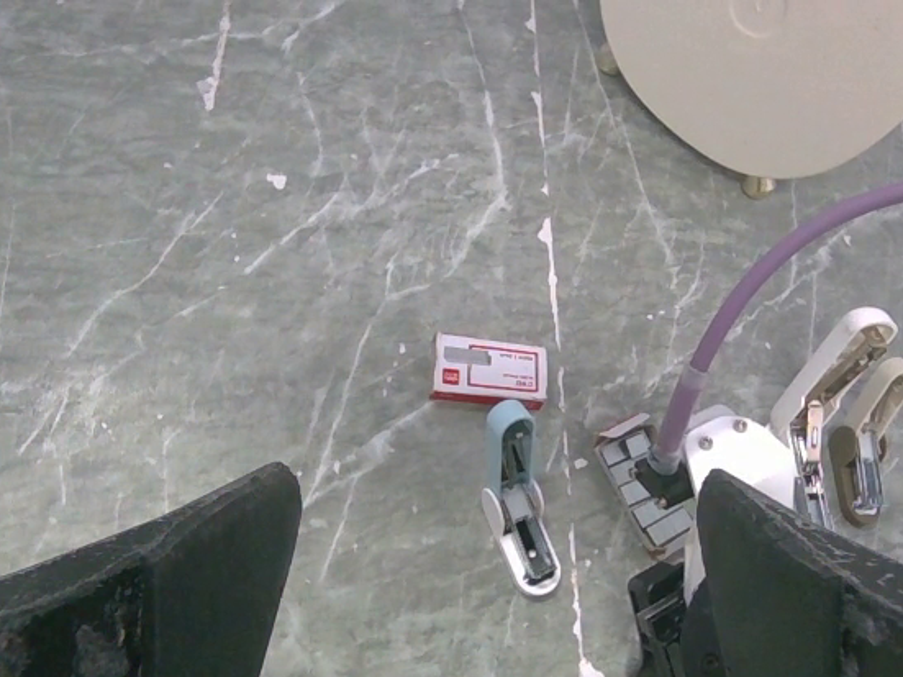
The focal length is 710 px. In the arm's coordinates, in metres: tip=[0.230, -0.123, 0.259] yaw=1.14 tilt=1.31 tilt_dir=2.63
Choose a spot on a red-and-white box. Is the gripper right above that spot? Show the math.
Red-and-white box: at (489, 372)
Spot straight below the gripper: (367, 612)
Error right in the picture ~ 0.056 m
Error up in the picture ~ 0.138 m
Picture right, in the arm's axes = (cos(yaw), sin(yaw)) = (cos(1.14), sin(1.14)) = (0.418, 0.909)
Picture up, in the arm's axes = (-sin(yaw), cos(yaw)) = (-0.909, 0.418)
Move = error right * picture right + error up * picture up = 0.056 * (0.418, 0.909) + 0.138 * (-0.909, 0.418) = (-0.102, 0.109) m
Target = tip + move = (0.230, -0.123) + (-0.102, 0.109) = (0.128, -0.014) m
Distance to move = sqrt((-0.102)**2 + 0.109**2) = 0.149 m
Lined up (within 0.02 m)? 0.149 >= 0.02, so no
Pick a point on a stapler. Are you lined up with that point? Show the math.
Stapler: at (513, 500)
Spot straight below the gripper: (367, 612)
Error right in the picture ~ 0.073 m
Error up in the picture ~ 0.061 m
Picture right, in the arm's axes = (cos(yaw), sin(yaw)) = (cos(1.14), sin(1.14)) = (0.418, 0.909)
Picture up, in the arm's axes = (-sin(yaw), cos(yaw)) = (-0.909, 0.418)
Move = error right * picture right + error up * picture up = 0.073 * (0.418, 0.909) + 0.061 * (-0.909, 0.418) = (-0.025, 0.092) m
Target = tip + move = (0.230, -0.123) + (-0.025, 0.092) = (0.205, -0.031) m
Distance to move = sqrt((-0.025)**2 + 0.092**2) = 0.095 m
Lined up (within 0.02 m)? 0.095 >= 0.02, so no
